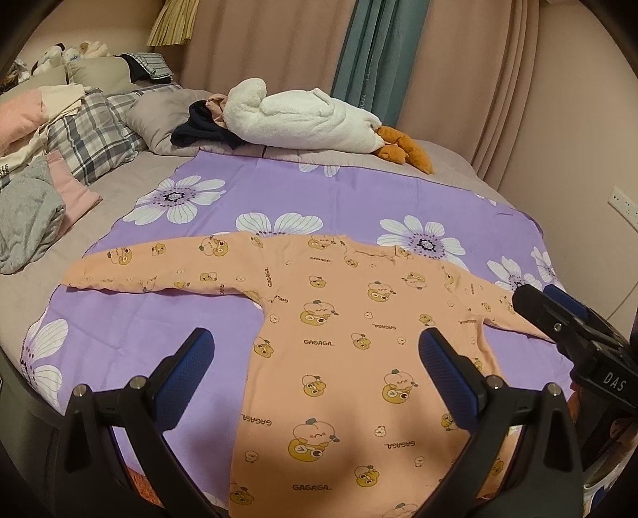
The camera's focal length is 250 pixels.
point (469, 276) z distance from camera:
44 cm.
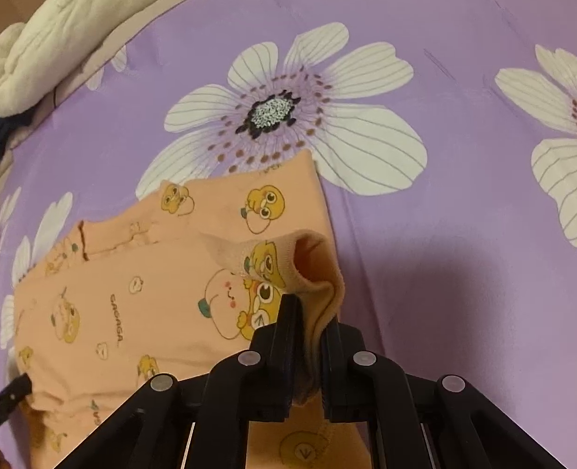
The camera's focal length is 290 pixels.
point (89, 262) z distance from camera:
20 cm.
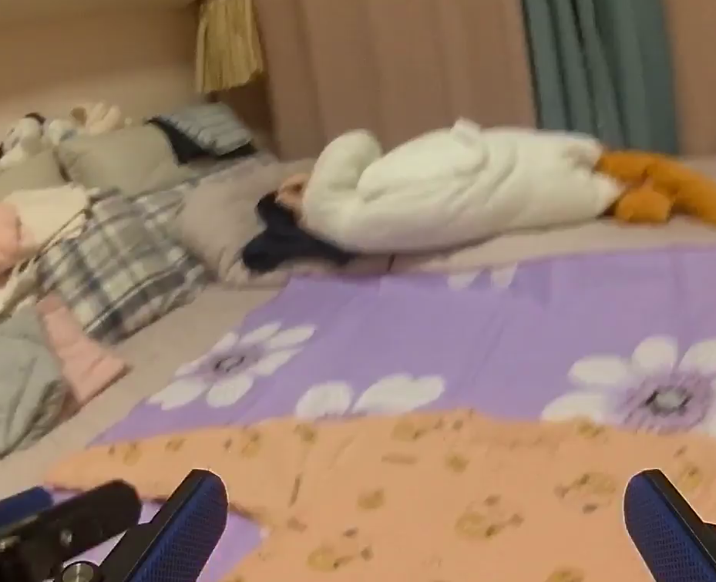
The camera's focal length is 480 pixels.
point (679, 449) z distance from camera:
29 cm.
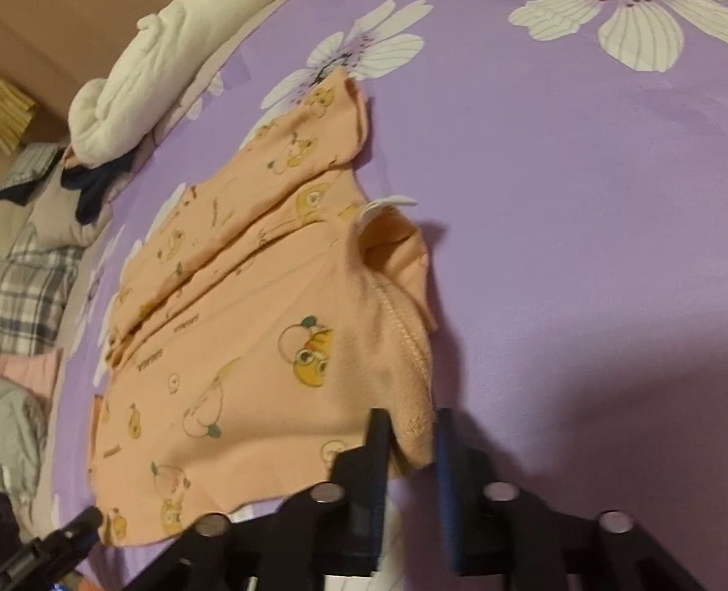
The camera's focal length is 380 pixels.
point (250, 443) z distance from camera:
15 cm.
